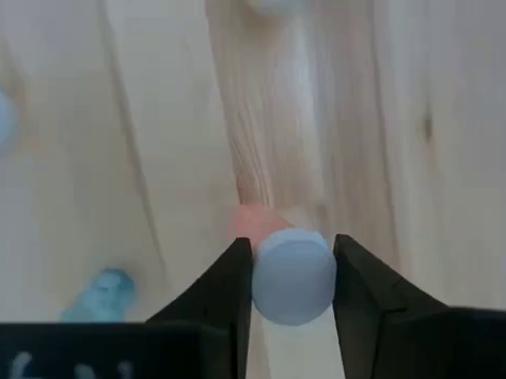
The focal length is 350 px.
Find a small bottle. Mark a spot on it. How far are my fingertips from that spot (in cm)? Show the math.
Where the fingertips would meet: at (281, 253), depth ≈ 10.9 cm
Small bottle: at (295, 275), depth ≈ 9.3 cm
Ahead = object depth - fingertip depth = 9.3 - 10.9 = -1.6 cm
Right of the fingertips ≈ 0.2 cm
Down from the fingertips ≈ 0.3 cm
Total distance = sqrt(ahead^2 + right^2 + down^2) = sqrt((-1.6)^2 + 0.2^2 + 0.3^2) = 1.6 cm
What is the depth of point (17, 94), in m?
0.162
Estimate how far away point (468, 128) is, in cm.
18.6
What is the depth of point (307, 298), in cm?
9.4
